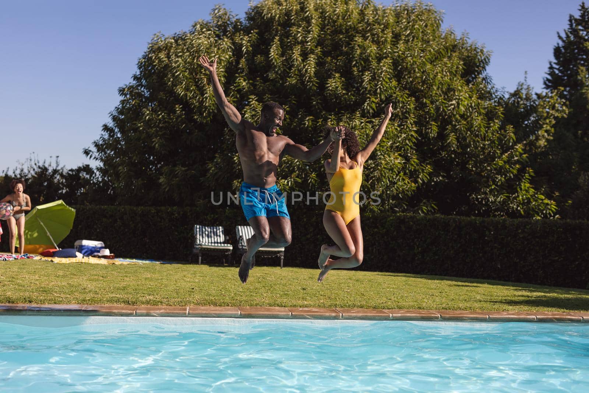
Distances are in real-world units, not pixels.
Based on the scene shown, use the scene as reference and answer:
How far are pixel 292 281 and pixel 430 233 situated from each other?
271 inches

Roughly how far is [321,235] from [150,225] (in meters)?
6.67

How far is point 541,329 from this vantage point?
898 centimetres

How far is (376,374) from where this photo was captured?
7.48 meters

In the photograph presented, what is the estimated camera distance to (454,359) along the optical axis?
26.6ft

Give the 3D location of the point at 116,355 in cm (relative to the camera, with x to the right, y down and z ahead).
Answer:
(-250, 223, 777)

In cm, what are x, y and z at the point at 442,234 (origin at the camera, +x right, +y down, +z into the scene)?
(494, 128, 1848)

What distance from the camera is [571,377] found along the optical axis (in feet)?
24.8

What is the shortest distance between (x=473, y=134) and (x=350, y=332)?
16400mm

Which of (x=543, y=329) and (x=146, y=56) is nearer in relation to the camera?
(x=543, y=329)

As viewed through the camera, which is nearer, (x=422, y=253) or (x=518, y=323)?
(x=518, y=323)

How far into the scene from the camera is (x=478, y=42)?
28.7m

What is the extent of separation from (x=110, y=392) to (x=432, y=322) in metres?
4.93

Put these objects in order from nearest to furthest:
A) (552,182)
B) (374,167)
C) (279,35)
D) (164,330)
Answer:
(164,330) → (374,167) → (279,35) → (552,182)

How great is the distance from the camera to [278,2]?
77.5ft

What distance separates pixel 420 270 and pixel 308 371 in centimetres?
1200

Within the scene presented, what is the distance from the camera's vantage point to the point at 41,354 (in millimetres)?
7723

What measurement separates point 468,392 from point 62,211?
16518 mm

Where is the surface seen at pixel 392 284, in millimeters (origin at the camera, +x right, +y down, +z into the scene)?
(2456, 2212, 13836)

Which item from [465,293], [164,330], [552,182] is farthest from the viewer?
[552,182]

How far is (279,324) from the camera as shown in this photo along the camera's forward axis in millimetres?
8500

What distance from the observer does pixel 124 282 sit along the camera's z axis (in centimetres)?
1213

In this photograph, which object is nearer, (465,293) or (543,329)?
(543,329)
